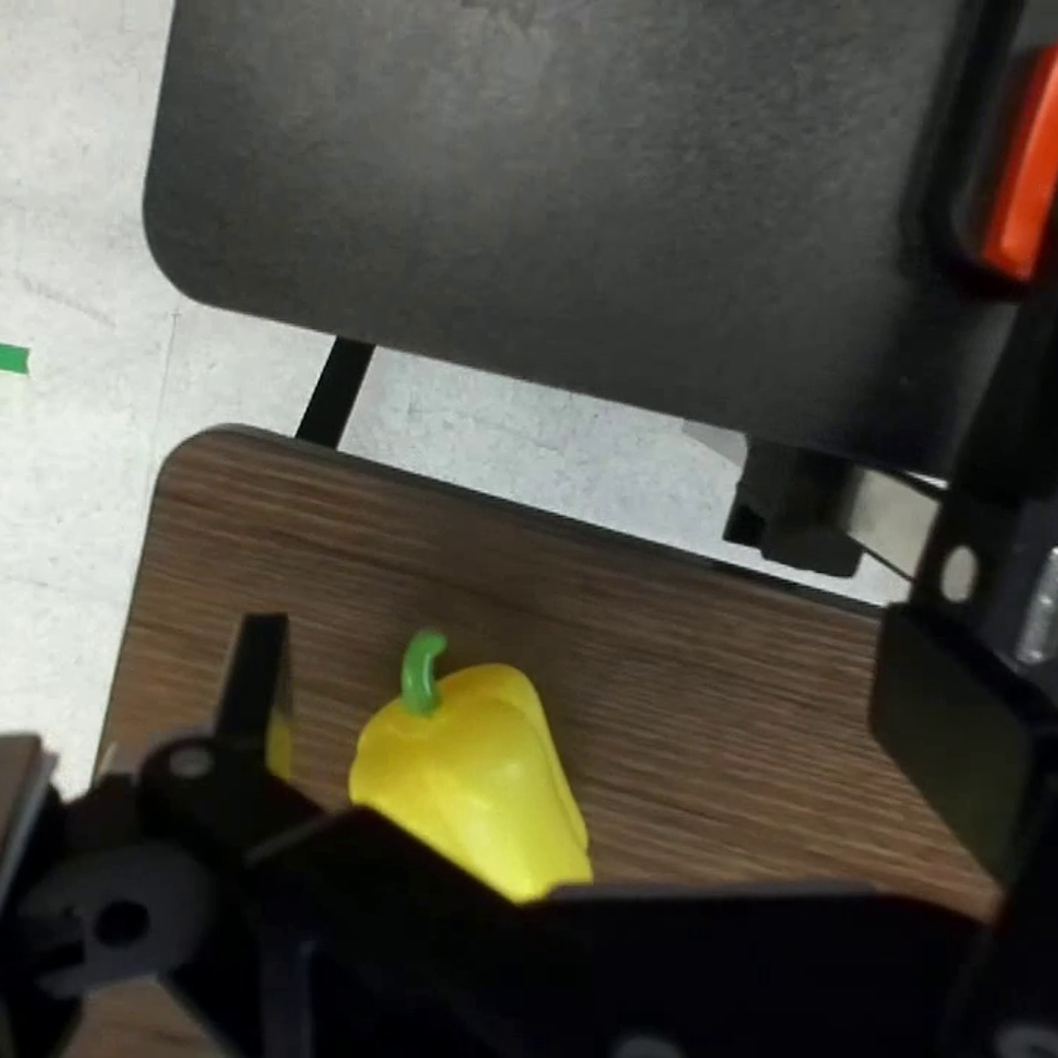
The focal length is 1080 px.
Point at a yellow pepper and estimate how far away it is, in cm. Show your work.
Location: (454, 773)
Endpoints: (387, 705), (586, 829)
Apparent size = sqrt((586 - 387)^2 + (829 - 705)^2) = 234 px
Actual size ≈ 5.3 cm
Distance from the camera = focal length * actual size / apparent size = 1080 * 5.3 / 234 = 24.5 cm
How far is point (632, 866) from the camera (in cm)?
27.3
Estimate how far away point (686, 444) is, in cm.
90.4
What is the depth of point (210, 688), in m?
0.27
